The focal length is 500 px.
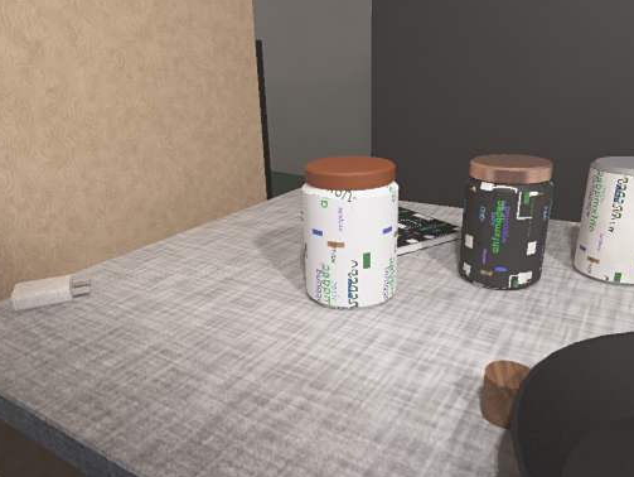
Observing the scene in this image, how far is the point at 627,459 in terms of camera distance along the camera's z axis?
0.256 metres

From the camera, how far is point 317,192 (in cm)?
41.1

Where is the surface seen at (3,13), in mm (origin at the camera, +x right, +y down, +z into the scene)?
(-324, -231, 529)

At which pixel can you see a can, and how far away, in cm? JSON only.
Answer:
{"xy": [627, 218], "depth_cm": 44.0}

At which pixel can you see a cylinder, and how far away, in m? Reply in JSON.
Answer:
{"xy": [501, 390], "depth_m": 0.281}

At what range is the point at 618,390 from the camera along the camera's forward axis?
11.37 inches

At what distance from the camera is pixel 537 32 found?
0.866m

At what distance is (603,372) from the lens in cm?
28.9

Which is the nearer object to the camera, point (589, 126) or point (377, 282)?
point (377, 282)

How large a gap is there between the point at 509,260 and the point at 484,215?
4.7 cm

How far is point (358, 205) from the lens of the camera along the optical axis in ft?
1.310

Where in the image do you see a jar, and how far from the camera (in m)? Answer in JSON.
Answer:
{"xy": [506, 221], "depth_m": 0.435}

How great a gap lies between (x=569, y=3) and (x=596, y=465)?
2.668 feet

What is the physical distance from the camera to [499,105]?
93.3 cm

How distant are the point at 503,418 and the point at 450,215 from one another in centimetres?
43.9

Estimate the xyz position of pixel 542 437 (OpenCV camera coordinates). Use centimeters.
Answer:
(11.5, 10.1, 24.7)

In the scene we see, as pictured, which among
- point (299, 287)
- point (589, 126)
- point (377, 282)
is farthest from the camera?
point (589, 126)

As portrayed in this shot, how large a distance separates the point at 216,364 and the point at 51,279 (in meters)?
0.225

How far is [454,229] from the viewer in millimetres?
602
